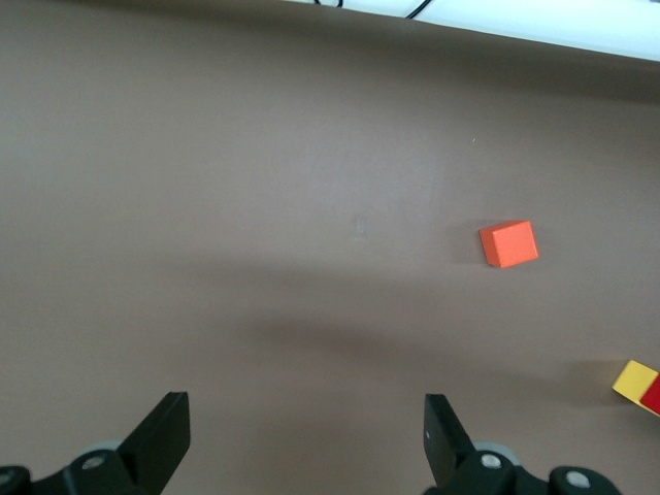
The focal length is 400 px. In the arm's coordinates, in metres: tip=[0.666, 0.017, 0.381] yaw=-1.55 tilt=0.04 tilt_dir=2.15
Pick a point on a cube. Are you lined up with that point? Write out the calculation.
Cube: pixel (509, 244)
Spot straight below the gripper: (335, 266)
Offset right in the picture ≈ 0.221 m
Offset up in the picture ≈ 0.030 m
Picture right, in the arm's axes = (cos(yaw), sin(yaw)) = (cos(-1.55), sin(-1.55)) = (0.021, -1.000)
Picture up, in the arm's axes = (-sin(yaw), cos(yaw)) = (1.000, 0.021)
Move = offset right · picture right + offset up · picture up = 0.221 · (0.021, -1.000) + 0.030 · (1.000, 0.021) = (0.035, -0.220) m
New position = tip + move = (0.666, 0.017) + (0.035, -0.220) = (0.701, -0.203) m
Distance to move = √(0.035² + (-0.220)²) = 0.223 m
Lined up (within 0.02 m)? 0.223 ≥ 0.02, so no
